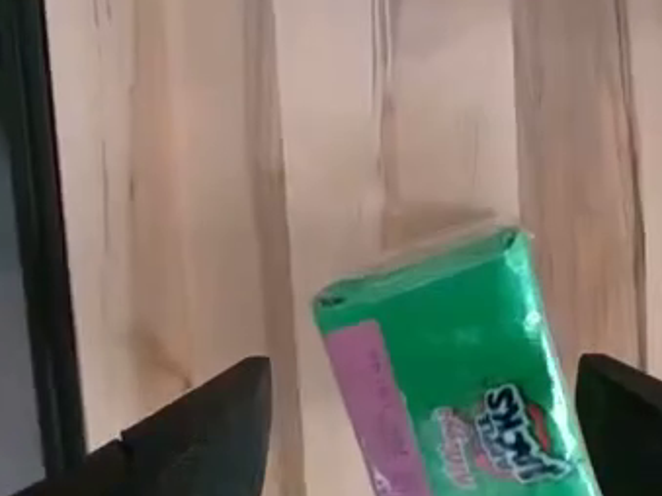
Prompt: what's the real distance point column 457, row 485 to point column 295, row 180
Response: roughly 15 centimetres

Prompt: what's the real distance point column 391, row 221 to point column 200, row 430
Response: roughly 17 centimetres

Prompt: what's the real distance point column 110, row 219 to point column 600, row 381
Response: roughly 22 centimetres

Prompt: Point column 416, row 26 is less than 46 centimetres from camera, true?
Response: yes

